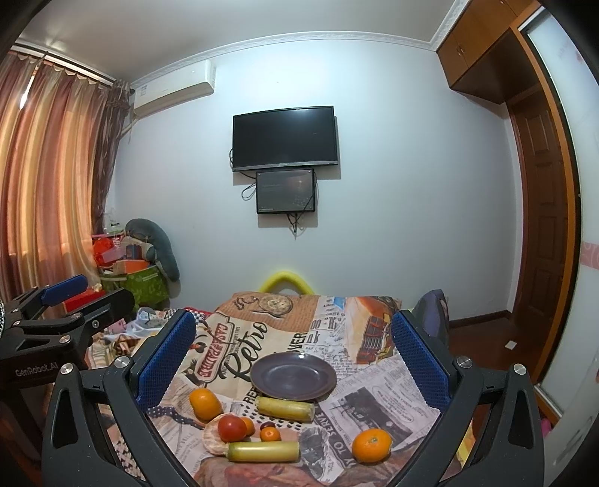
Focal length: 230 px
How far away does point 281,238 sit from the point where this was shot?
(a) 1.6 meters
(b) 0.8 meters
(c) 3.1 meters
Answer: a
Estimate the camera's range to point 219,127.
(a) 0.9 meters
(b) 1.5 meters
Answer: b
Estimate the distance that separates point 189,262 and point 446,288.
(a) 1.0 meters
(b) 1.4 meters
(c) 2.0 meters
Answer: c
How much distance separates the camera from point 189,262?
(a) 2.5 meters
(b) 1.7 meters
Answer: b
